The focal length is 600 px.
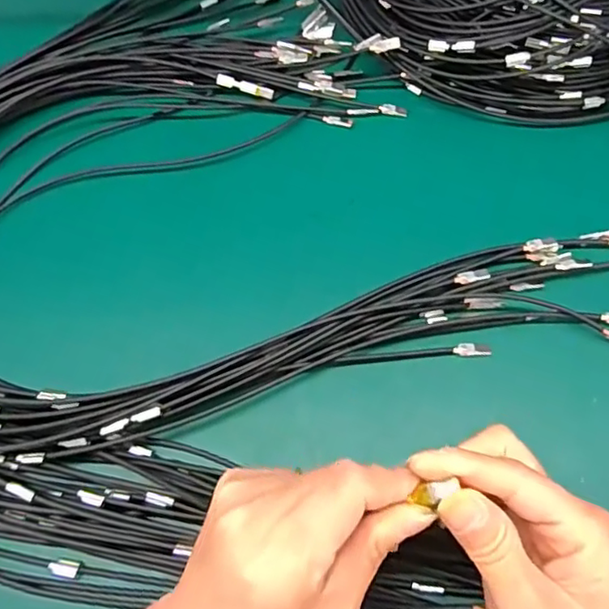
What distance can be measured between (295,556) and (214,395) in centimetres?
18.1

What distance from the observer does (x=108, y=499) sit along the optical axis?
378 millimetres

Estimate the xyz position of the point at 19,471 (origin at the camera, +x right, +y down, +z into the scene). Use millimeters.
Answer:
(-169, 97, 402)

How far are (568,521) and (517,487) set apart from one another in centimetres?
2.2

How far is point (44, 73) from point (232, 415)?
34.4 centimetres

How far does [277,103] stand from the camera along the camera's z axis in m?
0.496

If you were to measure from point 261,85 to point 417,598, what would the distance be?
0.386 m

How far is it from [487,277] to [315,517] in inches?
8.79

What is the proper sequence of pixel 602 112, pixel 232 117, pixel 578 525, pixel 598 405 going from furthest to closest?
pixel 232 117
pixel 602 112
pixel 598 405
pixel 578 525

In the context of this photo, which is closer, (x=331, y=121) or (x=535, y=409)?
(x=535, y=409)

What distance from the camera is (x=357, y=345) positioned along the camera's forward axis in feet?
1.287

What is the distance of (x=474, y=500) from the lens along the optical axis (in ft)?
0.761

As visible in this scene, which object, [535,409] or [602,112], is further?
[602,112]

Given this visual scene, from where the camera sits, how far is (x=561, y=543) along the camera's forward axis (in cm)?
23.6

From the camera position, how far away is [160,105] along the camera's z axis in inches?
20.14

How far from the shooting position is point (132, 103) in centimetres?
51.4

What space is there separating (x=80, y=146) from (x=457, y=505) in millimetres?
423

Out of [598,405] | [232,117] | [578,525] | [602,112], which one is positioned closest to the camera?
[578,525]

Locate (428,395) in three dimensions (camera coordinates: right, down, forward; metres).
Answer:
(0.080, 0.056, 0.384)

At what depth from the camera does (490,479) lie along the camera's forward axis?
9.24 inches

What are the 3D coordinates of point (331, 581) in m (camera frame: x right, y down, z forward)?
(0.012, 0.101, 0.240)

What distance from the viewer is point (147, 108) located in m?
0.512

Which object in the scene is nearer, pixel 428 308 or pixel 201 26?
pixel 428 308
